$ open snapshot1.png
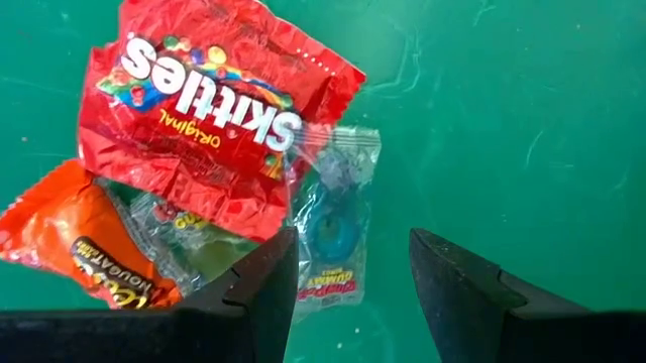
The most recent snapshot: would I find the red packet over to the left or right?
left
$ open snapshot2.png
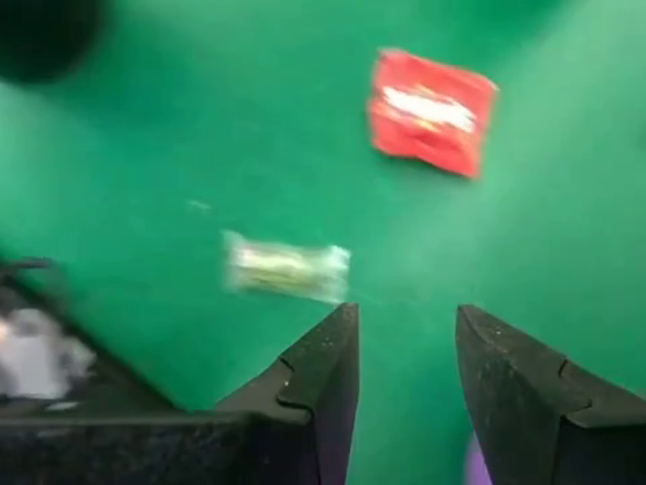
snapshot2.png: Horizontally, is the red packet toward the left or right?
right
